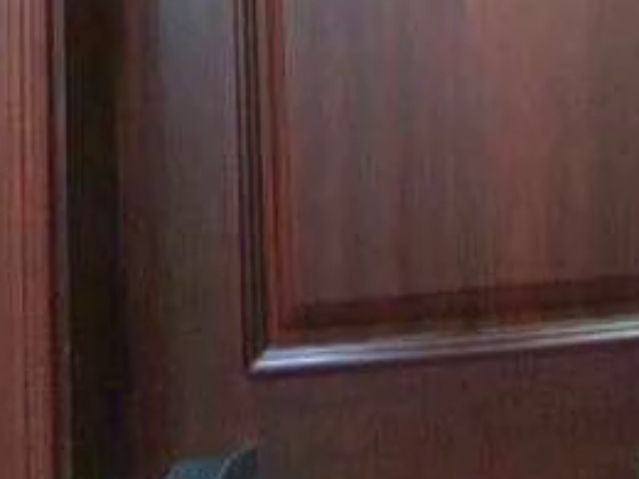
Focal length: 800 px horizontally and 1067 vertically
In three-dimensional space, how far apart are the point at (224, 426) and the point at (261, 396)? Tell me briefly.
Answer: Somewhere around 3.9 cm.
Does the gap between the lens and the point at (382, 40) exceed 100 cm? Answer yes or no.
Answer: No
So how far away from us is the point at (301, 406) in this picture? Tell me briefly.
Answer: Its depth is about 72.8 cm.
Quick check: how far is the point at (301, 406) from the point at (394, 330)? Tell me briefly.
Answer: Roughly 9.9 cm in a straight line.
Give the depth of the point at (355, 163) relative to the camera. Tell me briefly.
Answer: Depth: 73.3 cm.
